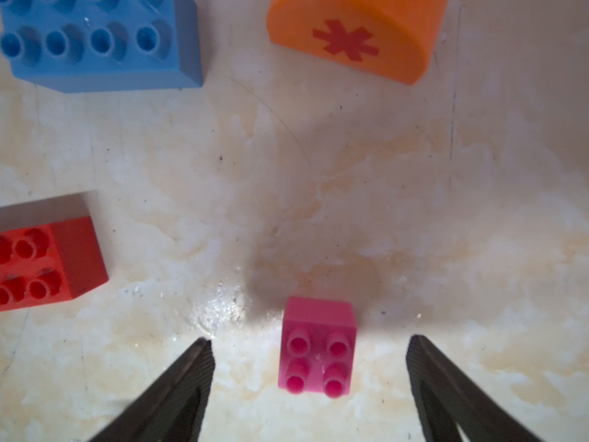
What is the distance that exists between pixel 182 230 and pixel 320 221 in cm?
6.9

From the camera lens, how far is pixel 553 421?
129 mm

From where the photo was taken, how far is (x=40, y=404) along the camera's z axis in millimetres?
150

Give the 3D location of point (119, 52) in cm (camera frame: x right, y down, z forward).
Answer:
(-6.6, -5.9, 9.6)

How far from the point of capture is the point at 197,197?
0.124 m

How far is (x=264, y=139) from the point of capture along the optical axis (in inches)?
4.62

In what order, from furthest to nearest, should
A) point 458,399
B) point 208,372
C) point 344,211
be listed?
point 344,211, point 208,372, point 458,399

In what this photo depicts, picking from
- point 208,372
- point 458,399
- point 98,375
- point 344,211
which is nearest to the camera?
point 458,399

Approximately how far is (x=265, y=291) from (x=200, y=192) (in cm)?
5.7

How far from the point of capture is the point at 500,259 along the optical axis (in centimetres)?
11.8

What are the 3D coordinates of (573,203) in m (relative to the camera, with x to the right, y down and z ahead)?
(0.134, -0.008, 0.111)

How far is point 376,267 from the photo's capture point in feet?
0.404

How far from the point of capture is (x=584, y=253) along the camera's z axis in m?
0.114

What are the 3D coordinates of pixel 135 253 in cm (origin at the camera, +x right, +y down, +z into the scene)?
(-8.1, 1.6, 13.1)

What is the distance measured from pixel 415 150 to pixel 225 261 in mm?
106

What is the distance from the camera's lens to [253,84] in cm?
11.4

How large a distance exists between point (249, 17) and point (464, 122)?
107 millimetres

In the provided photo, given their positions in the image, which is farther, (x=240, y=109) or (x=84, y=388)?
(x=84, y=388)

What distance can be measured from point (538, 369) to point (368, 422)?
3.69 inches

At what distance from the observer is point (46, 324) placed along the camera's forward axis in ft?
0.464

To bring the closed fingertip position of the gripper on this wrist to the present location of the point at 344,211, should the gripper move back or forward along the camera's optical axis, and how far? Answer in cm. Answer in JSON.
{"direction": "forward", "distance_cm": 2.4}

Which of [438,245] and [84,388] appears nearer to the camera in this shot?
[438,245]

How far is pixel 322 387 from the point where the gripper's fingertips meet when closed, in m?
0.027

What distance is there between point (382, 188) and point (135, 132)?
0.121m

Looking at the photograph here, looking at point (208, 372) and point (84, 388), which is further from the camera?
point (84, 388)

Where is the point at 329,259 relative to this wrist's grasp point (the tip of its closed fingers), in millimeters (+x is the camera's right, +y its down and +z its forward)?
(12, -31, 29)

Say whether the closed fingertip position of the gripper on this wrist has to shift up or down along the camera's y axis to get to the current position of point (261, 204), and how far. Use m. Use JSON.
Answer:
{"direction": "up", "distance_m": 0.057}
